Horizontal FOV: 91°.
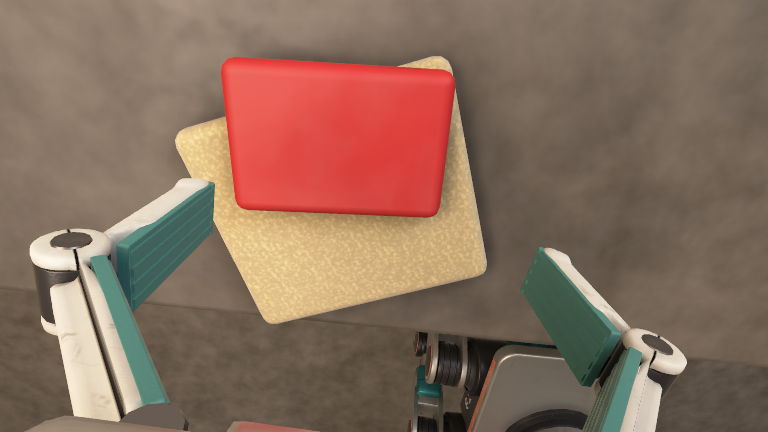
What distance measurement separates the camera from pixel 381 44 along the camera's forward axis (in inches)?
9.16

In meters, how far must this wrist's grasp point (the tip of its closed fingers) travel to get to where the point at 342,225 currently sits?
0.093

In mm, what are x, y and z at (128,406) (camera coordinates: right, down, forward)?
(-45, 33, 66)

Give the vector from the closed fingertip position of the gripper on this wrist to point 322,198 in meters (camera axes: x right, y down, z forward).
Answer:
(-0.035, -0.021, 0.061)

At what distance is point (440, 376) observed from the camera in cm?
73.2

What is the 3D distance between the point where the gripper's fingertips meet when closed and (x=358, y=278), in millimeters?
114

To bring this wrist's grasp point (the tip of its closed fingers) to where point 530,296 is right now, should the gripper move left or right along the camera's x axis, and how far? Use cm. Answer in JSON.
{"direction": "right", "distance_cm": 6.9}

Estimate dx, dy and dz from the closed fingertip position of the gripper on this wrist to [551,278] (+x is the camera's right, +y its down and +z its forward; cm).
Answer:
(7.2, 1.6, -1.4)

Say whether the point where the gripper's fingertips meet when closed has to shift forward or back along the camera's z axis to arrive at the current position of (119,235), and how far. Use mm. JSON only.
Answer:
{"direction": "back", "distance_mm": 60}

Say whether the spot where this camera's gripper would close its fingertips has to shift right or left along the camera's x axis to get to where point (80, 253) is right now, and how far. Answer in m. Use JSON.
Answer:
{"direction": "left", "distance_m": 0.075}

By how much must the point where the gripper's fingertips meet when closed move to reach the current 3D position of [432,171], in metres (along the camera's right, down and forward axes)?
(0.032, -0.037, 0.056)

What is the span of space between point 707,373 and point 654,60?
5.708 feet

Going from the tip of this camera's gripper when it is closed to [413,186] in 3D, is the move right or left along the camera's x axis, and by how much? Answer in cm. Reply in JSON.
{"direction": "right", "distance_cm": 2.1}

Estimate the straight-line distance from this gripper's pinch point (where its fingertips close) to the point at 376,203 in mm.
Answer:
66

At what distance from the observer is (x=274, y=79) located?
0.204m

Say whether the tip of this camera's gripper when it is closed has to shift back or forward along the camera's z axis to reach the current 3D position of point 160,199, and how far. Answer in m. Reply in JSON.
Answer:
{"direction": "back", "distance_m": 0.036}

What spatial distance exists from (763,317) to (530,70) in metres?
0.310

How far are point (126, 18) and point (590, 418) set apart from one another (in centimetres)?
29.6

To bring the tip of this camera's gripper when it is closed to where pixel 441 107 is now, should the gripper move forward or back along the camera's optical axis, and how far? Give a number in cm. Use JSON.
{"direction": "forward", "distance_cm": 4.0}

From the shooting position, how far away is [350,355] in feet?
4.458
